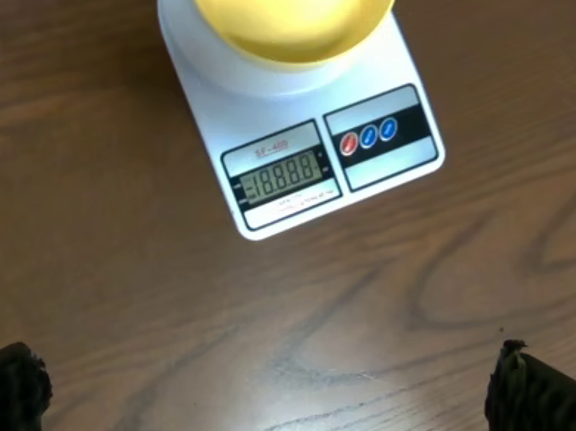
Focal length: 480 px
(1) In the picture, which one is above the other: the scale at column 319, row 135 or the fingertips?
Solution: The scale at column 319, row 135
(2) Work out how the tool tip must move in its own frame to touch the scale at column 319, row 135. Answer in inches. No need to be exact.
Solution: 1 to the right; 1 down; 9 forward
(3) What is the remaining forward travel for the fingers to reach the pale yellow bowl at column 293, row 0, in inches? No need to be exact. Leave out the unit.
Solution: 10
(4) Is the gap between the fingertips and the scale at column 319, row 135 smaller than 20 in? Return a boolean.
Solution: True
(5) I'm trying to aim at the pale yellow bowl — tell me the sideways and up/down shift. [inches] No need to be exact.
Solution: 1 to the right; 2 up
